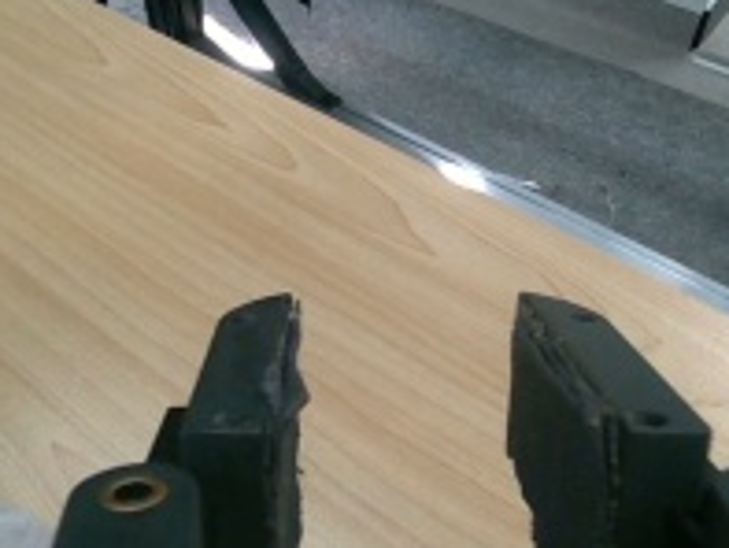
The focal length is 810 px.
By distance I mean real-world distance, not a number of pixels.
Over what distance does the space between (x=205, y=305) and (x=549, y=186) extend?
1.033m

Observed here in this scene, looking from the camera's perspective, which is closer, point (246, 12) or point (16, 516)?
point (16, 516)

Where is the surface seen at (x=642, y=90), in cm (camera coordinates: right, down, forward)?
(48.7, -32.2, 144.9)

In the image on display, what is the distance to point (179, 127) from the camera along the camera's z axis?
1.357ft

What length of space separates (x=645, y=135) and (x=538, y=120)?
17.8 cm

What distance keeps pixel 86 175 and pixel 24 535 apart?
0.184 metres

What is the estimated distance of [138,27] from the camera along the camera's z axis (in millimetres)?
472

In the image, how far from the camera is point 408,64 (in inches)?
58.95

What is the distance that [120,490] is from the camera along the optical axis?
0.069 meters

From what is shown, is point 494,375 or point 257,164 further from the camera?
point 257,164

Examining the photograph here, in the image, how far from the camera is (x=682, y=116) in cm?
140.5

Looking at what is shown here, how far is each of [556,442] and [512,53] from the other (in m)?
1.515

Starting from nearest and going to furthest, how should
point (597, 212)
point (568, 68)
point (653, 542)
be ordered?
point (653, 542) → point (597, 212) → point (568, 68)

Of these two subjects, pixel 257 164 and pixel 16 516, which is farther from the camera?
pixel 257 164

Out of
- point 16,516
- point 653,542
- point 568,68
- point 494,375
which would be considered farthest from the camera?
point 568,68

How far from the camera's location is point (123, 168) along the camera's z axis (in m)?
0.393

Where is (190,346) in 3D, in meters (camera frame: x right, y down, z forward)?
(-0.070, 0.029, 0.323)

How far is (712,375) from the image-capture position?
0.316 m

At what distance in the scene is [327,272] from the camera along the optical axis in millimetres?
349

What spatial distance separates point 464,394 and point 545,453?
0.728 feet

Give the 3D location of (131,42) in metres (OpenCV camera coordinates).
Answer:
(-0.134, -0.132, 0.463)

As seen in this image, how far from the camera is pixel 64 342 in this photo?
32.3 centimetres

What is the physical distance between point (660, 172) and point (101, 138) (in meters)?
1.095
